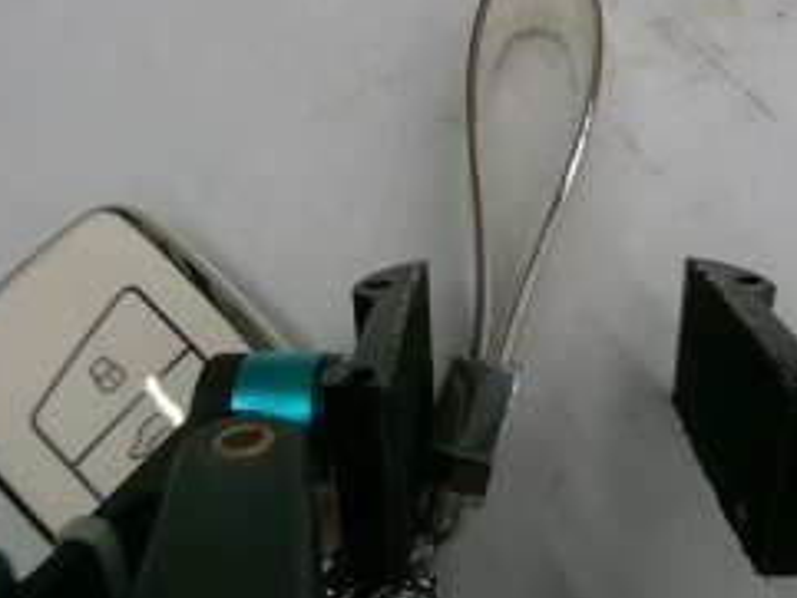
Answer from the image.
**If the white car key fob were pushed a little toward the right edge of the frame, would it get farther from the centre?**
no

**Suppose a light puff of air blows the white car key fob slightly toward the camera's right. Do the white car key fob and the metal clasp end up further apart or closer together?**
closer together

